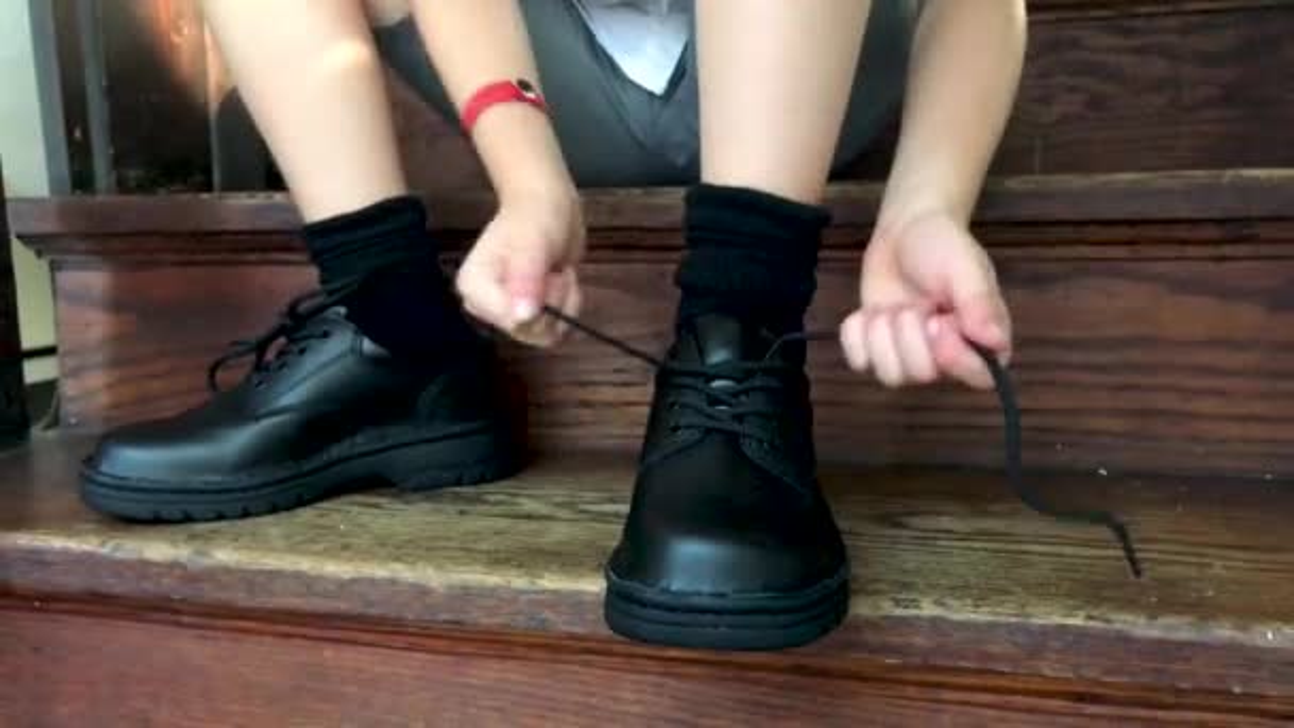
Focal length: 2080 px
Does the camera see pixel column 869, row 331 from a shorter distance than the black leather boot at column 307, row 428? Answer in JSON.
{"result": true}
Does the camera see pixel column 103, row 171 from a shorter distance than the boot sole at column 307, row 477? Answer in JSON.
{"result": false}
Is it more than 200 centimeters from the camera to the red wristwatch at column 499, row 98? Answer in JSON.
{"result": false}
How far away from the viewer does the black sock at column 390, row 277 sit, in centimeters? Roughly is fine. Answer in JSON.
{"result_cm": 123}
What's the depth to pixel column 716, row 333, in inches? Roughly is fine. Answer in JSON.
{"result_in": 44}
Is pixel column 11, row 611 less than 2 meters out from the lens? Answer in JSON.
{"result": true}
